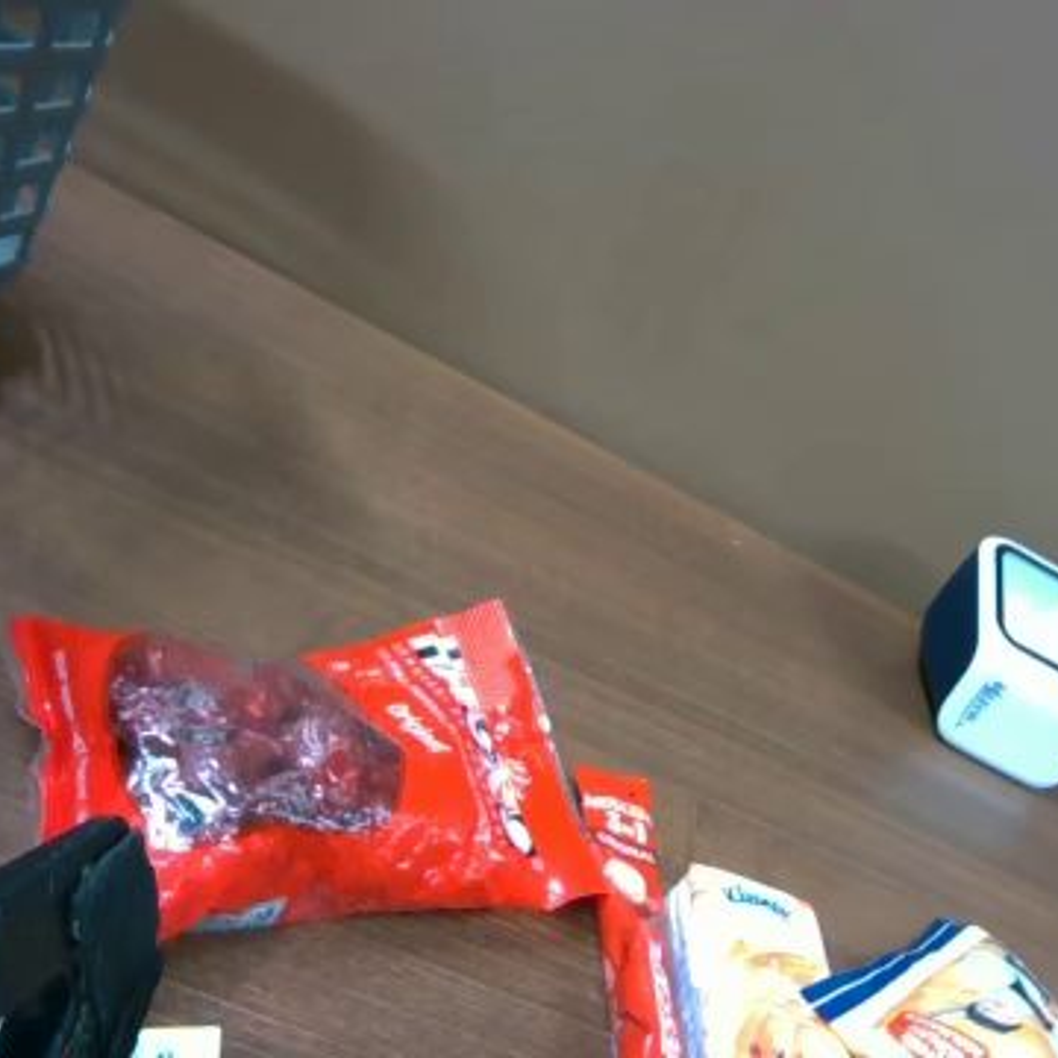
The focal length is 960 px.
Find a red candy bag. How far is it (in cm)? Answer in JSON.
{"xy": [336, 783], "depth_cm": 25.9}
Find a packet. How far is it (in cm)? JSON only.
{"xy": [950, 1000], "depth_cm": 31.7}
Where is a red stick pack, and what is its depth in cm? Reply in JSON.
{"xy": [615, 794], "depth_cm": 35.9}
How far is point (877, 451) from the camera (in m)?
0.624
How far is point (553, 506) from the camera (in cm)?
53.4
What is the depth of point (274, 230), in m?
0.603
